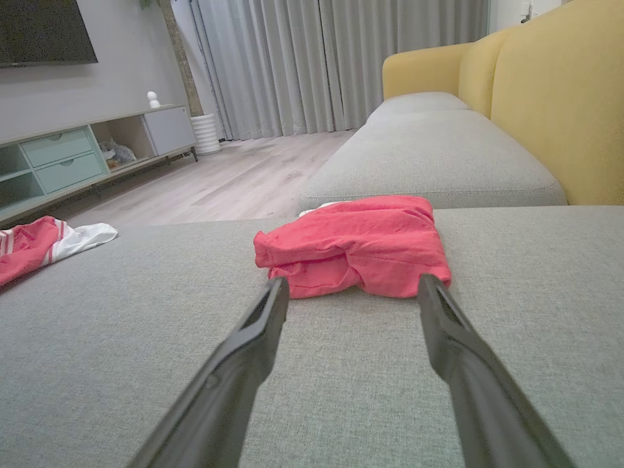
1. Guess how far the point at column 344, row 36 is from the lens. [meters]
3.407 m
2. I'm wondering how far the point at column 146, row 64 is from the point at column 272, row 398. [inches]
143.8 in
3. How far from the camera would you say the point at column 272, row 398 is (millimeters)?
197 mm
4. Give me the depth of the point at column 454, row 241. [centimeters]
32.7 cm
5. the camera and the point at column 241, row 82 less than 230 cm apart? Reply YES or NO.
NO
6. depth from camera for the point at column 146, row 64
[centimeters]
312.9 cm
